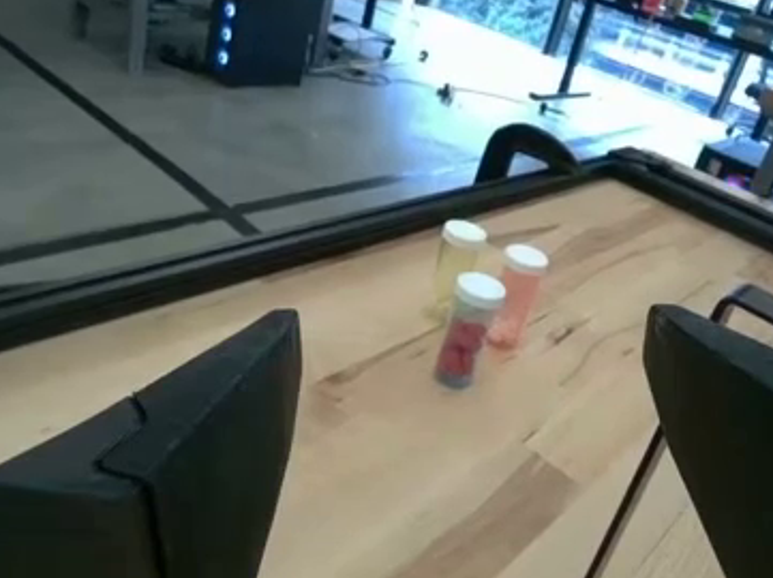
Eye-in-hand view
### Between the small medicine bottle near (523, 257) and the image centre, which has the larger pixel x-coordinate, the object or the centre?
the object

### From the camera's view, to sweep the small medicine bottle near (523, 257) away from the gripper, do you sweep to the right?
yes

